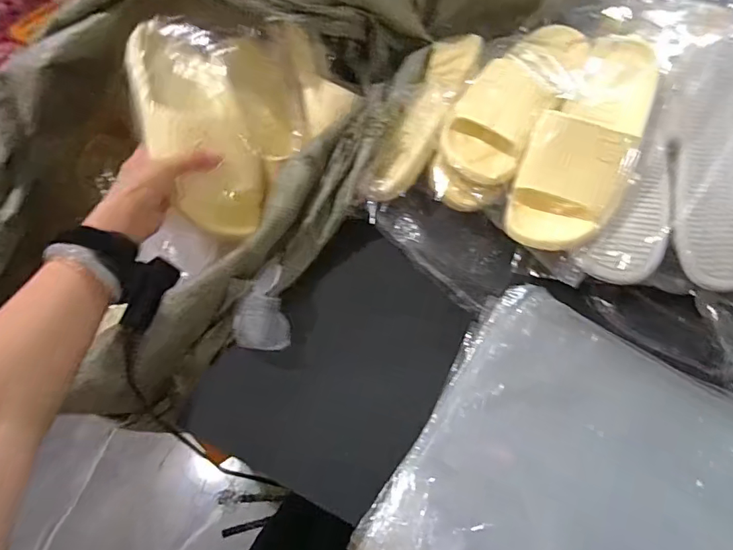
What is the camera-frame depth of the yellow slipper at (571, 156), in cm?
48.9
